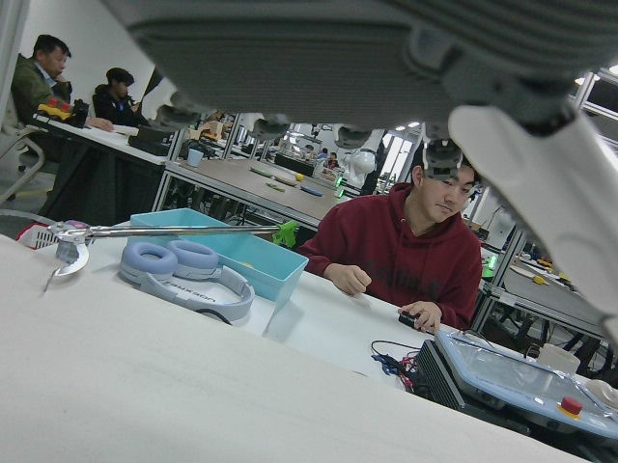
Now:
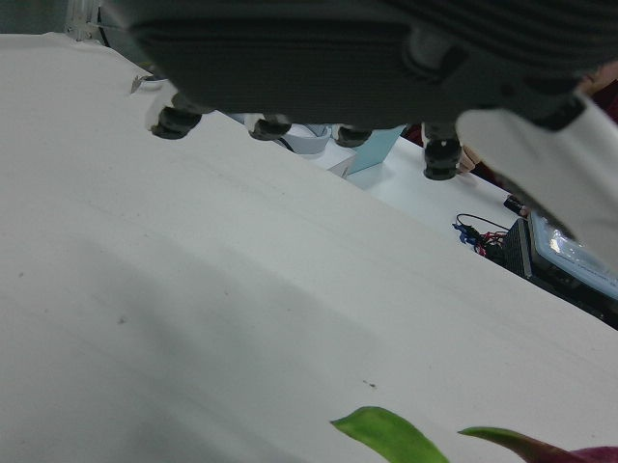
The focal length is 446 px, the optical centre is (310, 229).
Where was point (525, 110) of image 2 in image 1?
on the gripper
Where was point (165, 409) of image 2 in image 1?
out of view
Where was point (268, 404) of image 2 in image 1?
out of view
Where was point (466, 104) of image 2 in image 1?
on the gripper
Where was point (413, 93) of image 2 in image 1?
on the gripper
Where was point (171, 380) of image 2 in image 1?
out of view
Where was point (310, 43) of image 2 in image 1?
on the gripper
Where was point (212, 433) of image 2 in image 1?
out of view
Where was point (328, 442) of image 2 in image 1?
out of view
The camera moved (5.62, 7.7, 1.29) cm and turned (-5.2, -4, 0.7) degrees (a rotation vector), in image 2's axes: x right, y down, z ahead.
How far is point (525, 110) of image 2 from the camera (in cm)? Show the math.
Same point in image 1: it moves with the camera, so can't triangulate
Depth by eye ≈ 7.8 cm
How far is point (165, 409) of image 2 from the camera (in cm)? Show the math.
Same point in image 1: out of view, so can't triangulate
Depth by eye ≈ 26.1 cm
